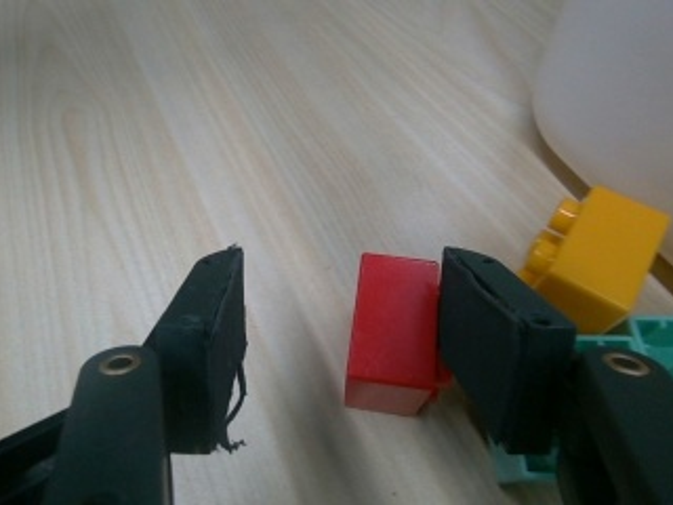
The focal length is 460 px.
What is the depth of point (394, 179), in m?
0.16
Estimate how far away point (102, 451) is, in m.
0.05
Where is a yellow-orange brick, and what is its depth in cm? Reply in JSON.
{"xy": [604, 253], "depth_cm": 10.9}
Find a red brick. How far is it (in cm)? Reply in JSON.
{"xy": [394, 325], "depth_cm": 9.4}
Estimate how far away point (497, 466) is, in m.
0.11
